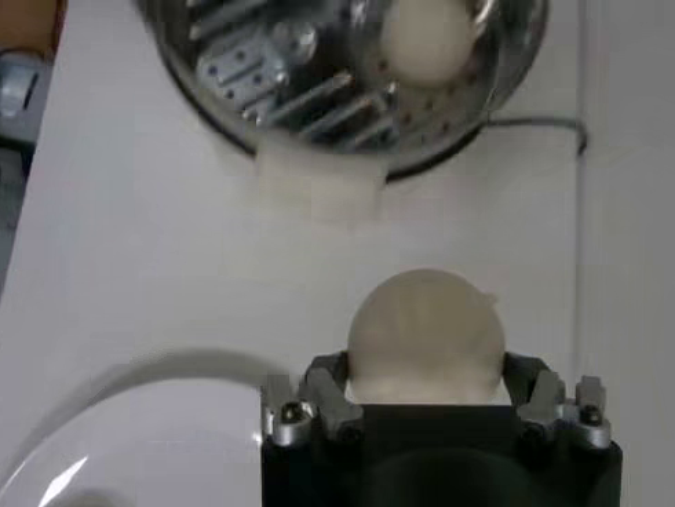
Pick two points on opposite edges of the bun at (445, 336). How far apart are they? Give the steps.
True span ~ 8.0 cm
Edge pixels: (349, 336), (504, 336)
Span in pixels = 504 - 349 = 155 px
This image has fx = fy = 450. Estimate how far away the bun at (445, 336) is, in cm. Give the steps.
Depth = focal length * true span / span in pixels = 450 * 8.0 / 155 = 23.2 cm
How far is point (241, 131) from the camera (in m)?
0.301
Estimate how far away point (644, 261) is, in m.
0.500
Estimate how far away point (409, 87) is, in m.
0.374
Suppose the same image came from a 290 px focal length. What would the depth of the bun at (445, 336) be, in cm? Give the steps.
Depth = focal length * true span / span in pixels = 290 * 8.0 / 155 = 15.0 cm
